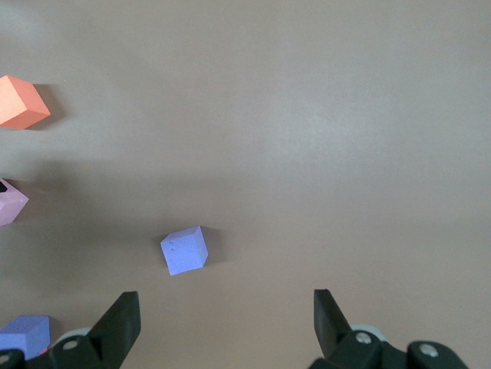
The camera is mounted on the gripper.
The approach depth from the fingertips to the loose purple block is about three hundred twenty-seven millimetres.
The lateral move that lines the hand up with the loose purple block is ninety millimetres to the left.
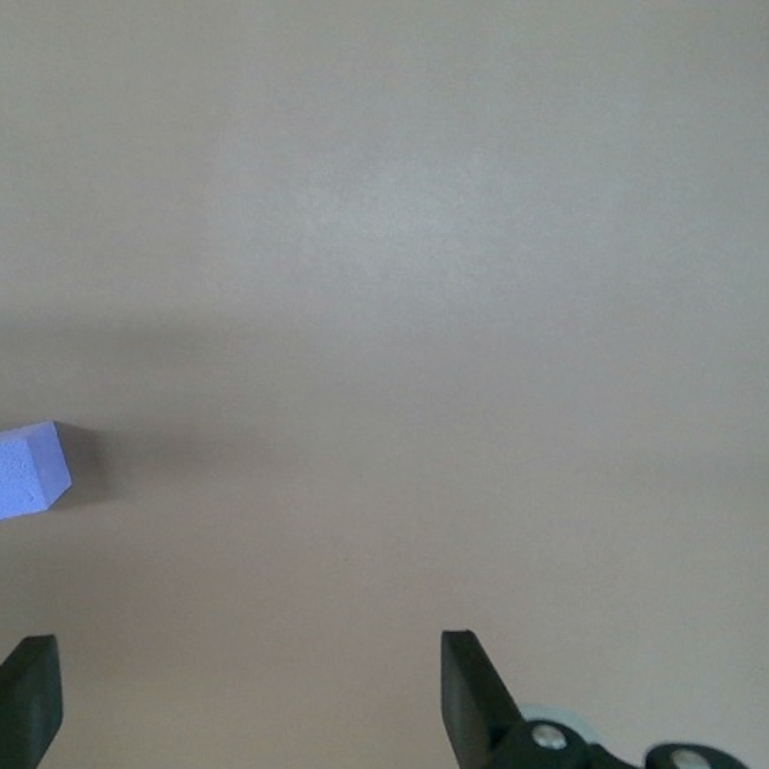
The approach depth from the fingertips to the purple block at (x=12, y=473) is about three hundred thirty-one millimetres.
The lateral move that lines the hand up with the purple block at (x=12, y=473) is two hundred three millimetres to the left.
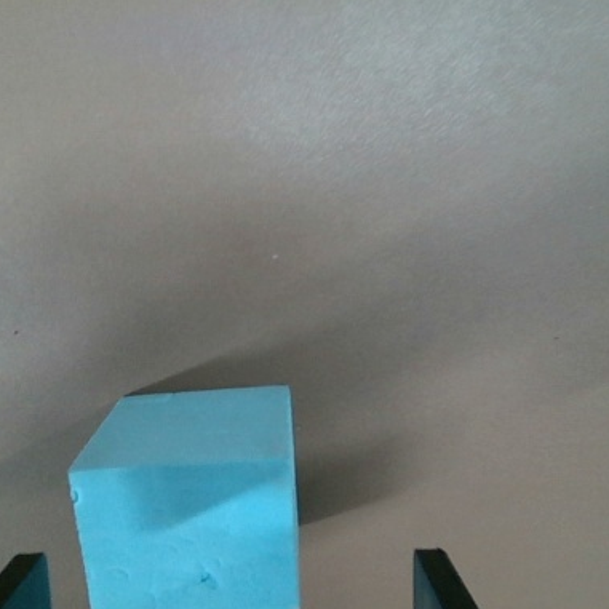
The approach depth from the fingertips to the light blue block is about seven millimetres.
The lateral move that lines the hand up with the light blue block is fourteen millimetres to the left.
